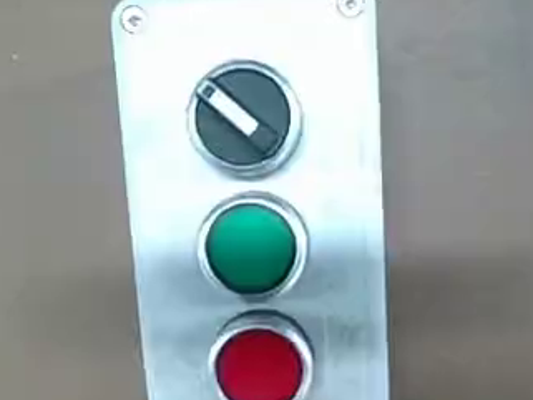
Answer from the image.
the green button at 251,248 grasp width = 1.0 inches
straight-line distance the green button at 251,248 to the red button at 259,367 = 1.3 inches
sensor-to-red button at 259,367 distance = 6.9 inches
